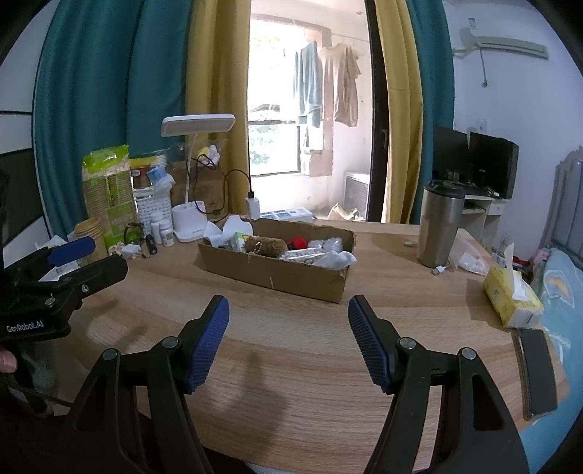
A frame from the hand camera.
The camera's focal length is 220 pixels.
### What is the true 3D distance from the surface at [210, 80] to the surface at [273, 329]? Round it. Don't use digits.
seventy-six centimetres

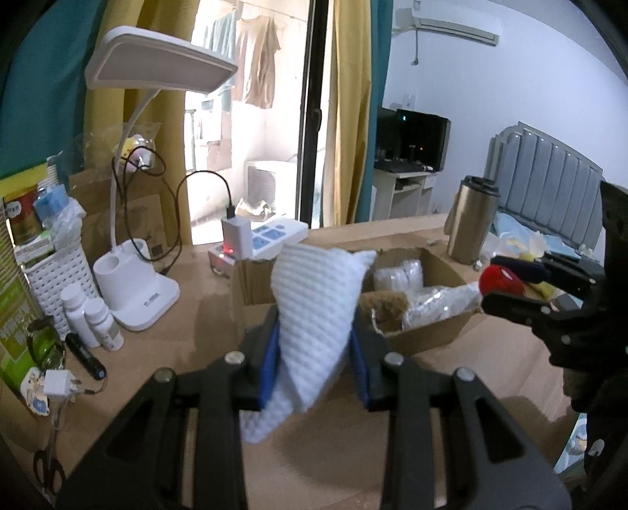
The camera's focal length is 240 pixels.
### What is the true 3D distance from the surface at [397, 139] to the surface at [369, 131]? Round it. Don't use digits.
eighty-two centimetres

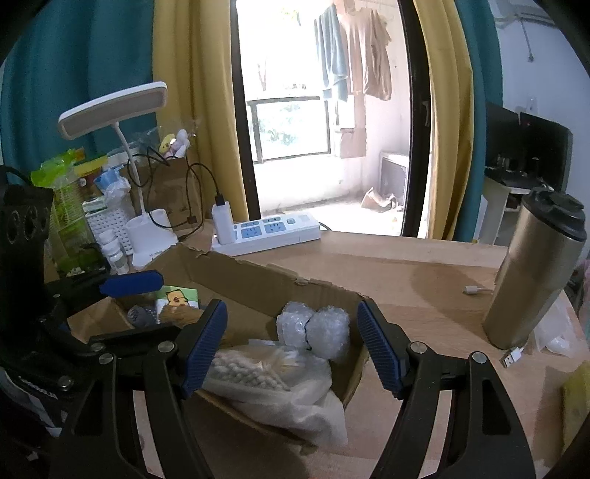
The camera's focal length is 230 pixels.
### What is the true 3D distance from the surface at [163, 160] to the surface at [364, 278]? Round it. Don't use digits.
forty-one centimetres

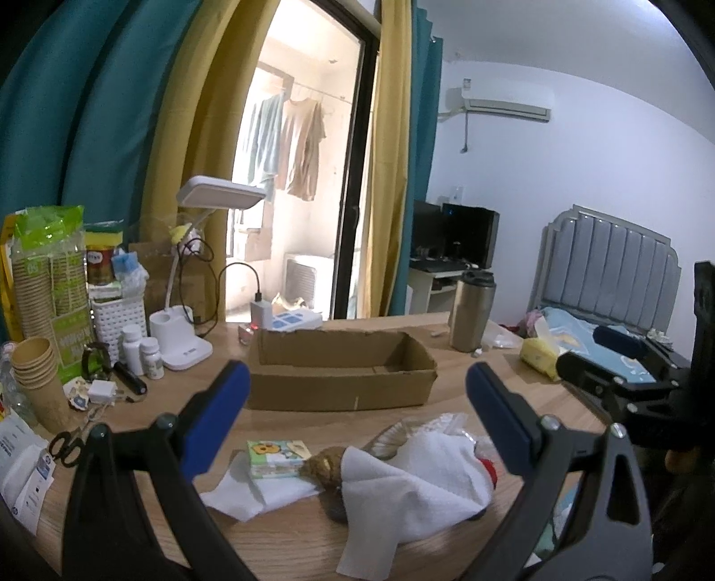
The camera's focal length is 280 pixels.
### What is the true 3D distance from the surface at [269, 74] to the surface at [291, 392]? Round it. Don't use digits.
two hundred nine centimetres

